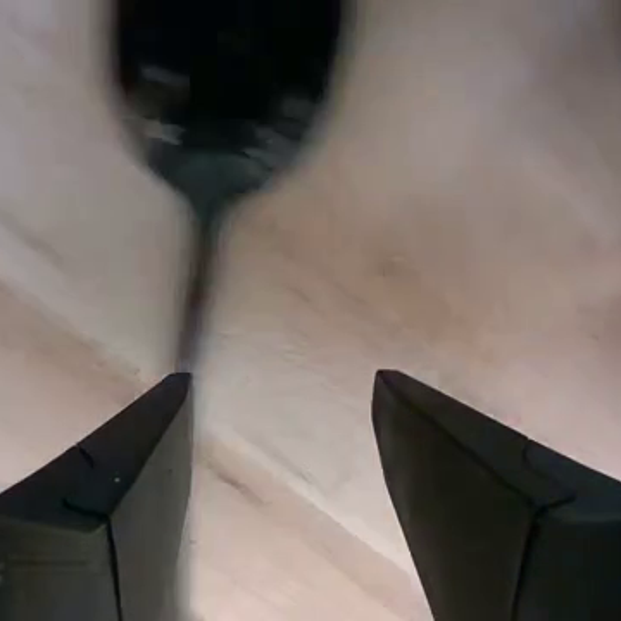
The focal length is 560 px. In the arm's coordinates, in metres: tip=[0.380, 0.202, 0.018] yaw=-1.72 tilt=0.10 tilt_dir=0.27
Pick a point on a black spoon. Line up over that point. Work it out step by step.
Black spoon: at (223, 61)
Going straight down, the gripper lands at: (290, 360)
Offset right in the picture ≈ -0.015 m
Offset up in the picture ≈ 0.064 m
Picture right, in the arm's axes = (cos(yaw), sin(yaw)) = (cos(-1.72), sin(-1.72)) = (-0.149, -0.989)
Picture up, in the arm's axes = (-sin(yaw), cos(yaw)) = (0.989, -0.149)
Move = offset right × picture right + offset up × picture up = -0.015 × (-0.149, -0.989) + 0.064 × (0.989, -0.149) = (0.066, 0.005) m
Goal = tip + move = (0.380, 0.202) + (0.066, 0.005) = (0.446, 0.207) m
Length of the move = √(0.066² + 0.005²) = 0.066 m
Lined up before moving (within 0.02 m)? 0.066 ≥ 0.02, so no
